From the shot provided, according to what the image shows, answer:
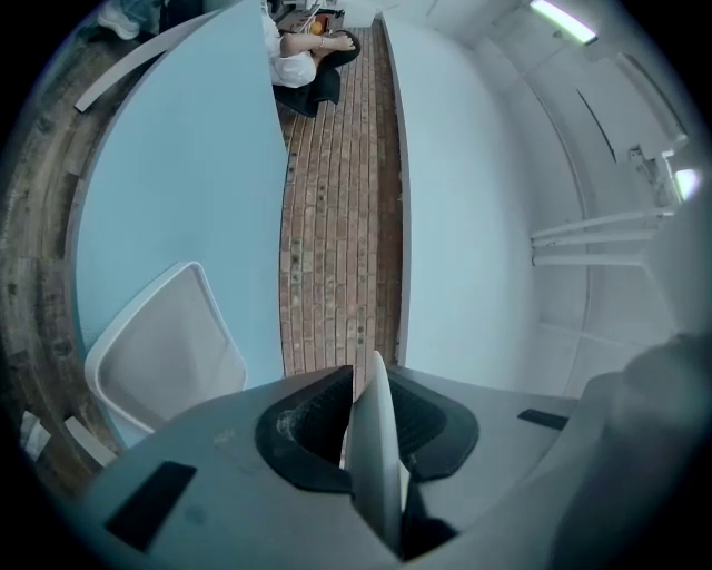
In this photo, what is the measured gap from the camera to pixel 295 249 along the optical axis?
0.832 m

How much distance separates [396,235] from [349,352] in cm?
73.4

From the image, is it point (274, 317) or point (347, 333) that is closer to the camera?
point (274, 317)

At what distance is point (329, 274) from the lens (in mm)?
880

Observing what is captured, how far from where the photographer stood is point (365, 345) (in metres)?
0.944

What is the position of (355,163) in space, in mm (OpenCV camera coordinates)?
(-18, -725, 879)

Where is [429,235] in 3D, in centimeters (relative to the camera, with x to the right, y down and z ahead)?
(38.6, -26.2, 84.7)

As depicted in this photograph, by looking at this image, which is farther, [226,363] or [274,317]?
[274,317]

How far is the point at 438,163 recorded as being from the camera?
844 mm

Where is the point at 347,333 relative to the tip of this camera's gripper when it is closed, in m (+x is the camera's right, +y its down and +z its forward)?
(-0.068, 0.225, 0.807)

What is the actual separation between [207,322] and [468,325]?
1.212 m

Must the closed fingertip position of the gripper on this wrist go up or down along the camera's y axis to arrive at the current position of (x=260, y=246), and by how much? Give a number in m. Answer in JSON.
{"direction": "up", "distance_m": 0.188}

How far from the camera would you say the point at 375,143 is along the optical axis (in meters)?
0.898

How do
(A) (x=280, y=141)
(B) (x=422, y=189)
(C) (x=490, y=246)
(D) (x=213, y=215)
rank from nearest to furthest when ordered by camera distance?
(D) (x=213, y=215) → (A) (x=280, y=141) → (B) (x=422, y=189) → (C) (x=490, y=246)

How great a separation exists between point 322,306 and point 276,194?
0.604m

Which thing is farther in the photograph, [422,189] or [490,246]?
[490,246]

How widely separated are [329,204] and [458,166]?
0.886 meters

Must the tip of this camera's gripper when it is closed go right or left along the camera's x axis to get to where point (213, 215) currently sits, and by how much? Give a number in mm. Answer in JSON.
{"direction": "left", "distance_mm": 293}

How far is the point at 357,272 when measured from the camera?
91.3cm

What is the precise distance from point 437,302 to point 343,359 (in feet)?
2.049

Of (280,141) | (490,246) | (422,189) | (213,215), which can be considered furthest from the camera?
(490,246)

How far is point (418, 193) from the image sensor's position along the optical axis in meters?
0.824

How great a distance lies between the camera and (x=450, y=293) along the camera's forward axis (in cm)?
89.2

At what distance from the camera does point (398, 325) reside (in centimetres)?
98.3

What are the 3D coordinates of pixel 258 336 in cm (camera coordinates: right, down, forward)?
(-34.6, 18.4, 51.8)

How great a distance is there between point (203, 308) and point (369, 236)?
32.66 inches

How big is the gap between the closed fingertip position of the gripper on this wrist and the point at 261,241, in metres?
0.611
